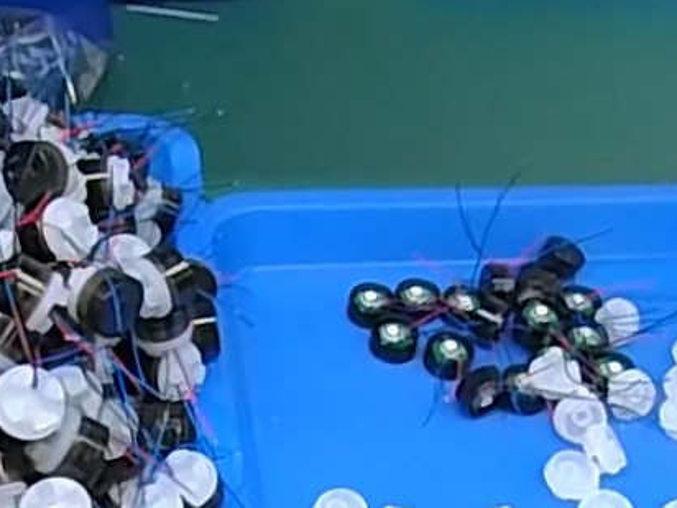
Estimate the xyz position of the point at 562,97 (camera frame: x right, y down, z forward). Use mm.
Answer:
(146, -101, 692)

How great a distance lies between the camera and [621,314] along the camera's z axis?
470 mm

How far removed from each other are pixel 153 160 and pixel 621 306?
23.1 centimetres

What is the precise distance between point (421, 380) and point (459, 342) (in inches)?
1.06

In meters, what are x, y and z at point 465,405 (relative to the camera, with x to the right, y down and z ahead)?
(0.053, 0.063, 0.429)

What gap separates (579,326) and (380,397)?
99 millimetres

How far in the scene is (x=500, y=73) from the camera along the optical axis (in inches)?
27.74

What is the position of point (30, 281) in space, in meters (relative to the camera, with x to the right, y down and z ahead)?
(-0.097, 0.009, 0.326)

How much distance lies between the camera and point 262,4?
0.731 metres

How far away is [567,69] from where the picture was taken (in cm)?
68.8

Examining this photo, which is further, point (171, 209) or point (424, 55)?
point (424, 55)

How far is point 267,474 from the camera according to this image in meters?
0.403

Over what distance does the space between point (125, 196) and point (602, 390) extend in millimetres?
212

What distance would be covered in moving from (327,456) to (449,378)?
0.065 metres

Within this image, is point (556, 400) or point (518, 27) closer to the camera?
point (556, 400)

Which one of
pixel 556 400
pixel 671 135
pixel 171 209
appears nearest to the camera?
pixel 556 400

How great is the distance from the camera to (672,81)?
0.669m

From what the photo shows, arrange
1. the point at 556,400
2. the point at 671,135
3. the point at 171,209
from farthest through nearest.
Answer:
the point at 671,135 > the point at 171,209 > the point at 556,400

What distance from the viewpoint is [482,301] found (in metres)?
0.474

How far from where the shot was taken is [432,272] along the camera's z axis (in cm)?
48.5

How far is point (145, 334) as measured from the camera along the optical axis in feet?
1.181

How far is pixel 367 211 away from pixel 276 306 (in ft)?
0.200
